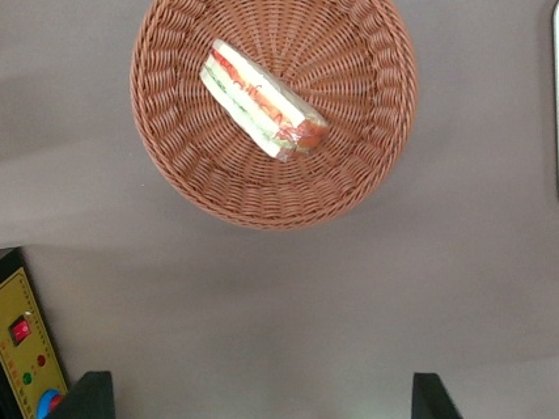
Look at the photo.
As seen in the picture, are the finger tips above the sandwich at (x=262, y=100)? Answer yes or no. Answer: No.
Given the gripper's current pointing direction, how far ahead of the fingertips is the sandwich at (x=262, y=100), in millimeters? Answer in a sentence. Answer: Looking down the gripper's axis, the fingertips are behind the sandwich at (x=262, y=100) by 334 mm.
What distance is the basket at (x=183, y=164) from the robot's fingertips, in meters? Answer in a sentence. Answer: The gap between the jaw tips and the basket at (x=183, y=164) is about 0.430 m.
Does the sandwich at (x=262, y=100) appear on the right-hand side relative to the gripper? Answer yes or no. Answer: no
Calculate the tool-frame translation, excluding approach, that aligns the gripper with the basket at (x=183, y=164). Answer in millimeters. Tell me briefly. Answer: Shift 119 mm to the left and 44 mm up.
